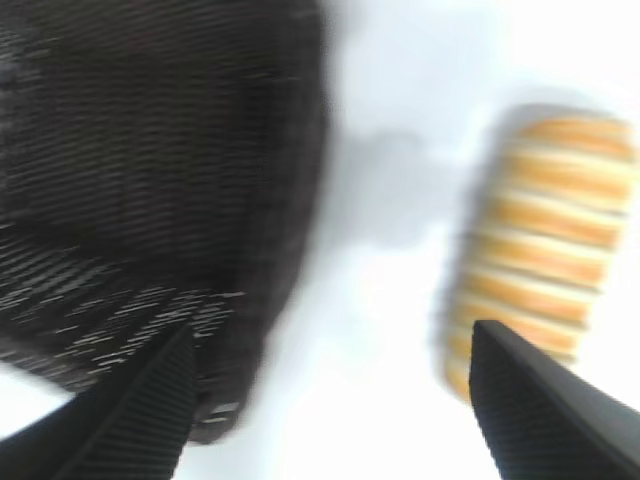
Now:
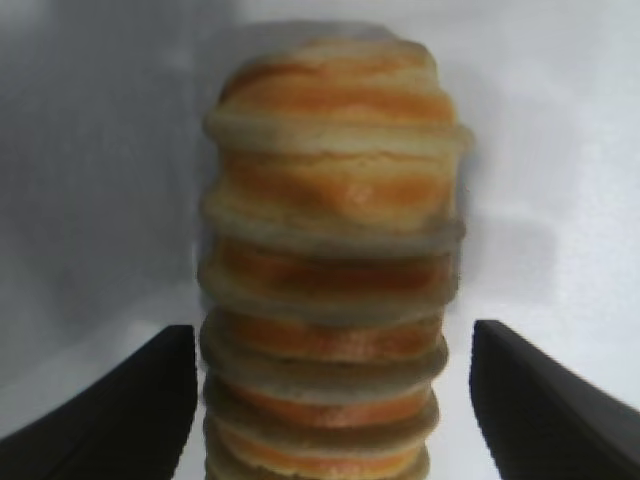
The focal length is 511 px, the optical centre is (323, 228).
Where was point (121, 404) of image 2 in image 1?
on the gripper
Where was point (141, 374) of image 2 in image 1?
on the gripper
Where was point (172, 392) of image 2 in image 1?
on the gripper
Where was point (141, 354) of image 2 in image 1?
on the gripper
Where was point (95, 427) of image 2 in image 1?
on the gripper
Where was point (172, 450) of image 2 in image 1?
on the gripper
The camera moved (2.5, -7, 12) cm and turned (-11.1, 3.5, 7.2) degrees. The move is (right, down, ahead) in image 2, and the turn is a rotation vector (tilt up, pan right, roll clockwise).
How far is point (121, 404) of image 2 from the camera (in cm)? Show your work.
Match in image 1: it moves with the camera, so can't triangulate
Depth by eye: about 8.3 cm
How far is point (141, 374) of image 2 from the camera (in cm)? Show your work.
Match in image 1: it moves with the camera, so can't triangulate
Depth by eye: about 9.3 cm
